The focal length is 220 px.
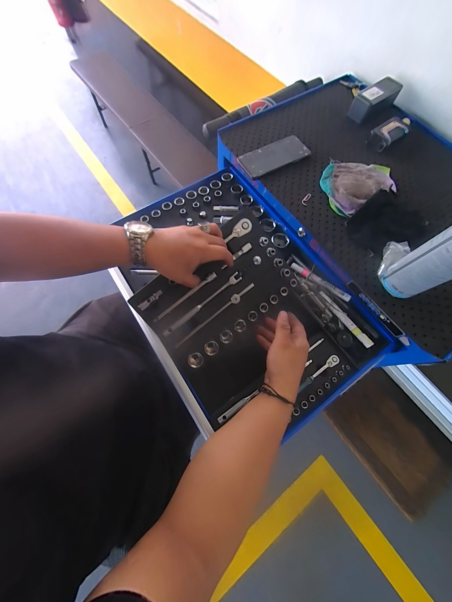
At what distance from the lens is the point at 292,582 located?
0.947m

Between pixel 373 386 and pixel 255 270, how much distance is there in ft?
4.336

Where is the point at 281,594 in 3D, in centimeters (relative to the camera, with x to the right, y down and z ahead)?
(24.3, 128.3, 94.7)

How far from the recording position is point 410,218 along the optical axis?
0.459 m

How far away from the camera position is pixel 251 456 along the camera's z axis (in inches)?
11.27

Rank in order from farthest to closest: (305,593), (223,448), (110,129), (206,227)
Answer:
(110,129) > (305,593) > (206,227) > (223,448)

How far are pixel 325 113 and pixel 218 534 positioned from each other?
89.0 centimetres

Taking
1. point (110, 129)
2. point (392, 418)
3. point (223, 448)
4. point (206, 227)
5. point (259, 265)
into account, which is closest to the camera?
point (223, 448)

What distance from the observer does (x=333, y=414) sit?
132.5 cm

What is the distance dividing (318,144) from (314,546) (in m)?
1.615

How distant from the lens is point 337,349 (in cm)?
44.8

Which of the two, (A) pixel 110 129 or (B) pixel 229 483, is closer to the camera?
(B) pixel 229 483

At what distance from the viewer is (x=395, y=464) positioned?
108.4 cm

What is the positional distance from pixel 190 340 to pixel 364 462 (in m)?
1.261

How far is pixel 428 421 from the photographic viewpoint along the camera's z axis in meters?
1.125

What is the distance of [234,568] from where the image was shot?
930mm

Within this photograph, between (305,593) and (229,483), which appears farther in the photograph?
(305,593)

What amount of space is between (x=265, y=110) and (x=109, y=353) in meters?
0.712

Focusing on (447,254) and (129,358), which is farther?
(129,358)

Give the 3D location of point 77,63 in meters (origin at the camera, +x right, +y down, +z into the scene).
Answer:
(-1.197, -1.920, 1.754)

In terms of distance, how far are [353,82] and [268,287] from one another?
2.218 feet

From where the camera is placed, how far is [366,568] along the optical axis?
90.2cm

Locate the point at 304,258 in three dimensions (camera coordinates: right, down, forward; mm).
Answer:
(182, -100, 505)
